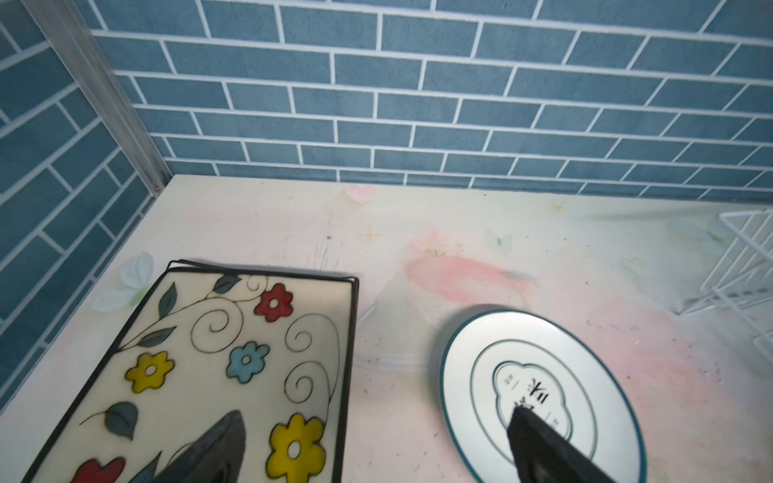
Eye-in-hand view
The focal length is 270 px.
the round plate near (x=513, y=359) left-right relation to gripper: right
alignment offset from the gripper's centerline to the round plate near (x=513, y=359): right: 15.6 cm and down: 13.5 cm
